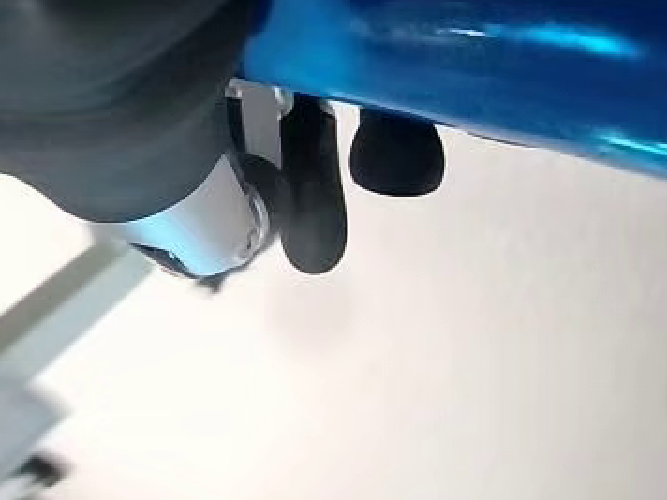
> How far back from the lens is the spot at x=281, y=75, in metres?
0.096 metres
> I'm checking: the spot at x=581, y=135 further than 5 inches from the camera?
No
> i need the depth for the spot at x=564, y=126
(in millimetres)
75 millimetres
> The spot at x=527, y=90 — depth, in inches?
2.9 inches
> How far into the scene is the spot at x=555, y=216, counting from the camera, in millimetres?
569 millimetres
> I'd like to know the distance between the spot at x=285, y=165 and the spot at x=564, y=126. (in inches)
3.0 inches
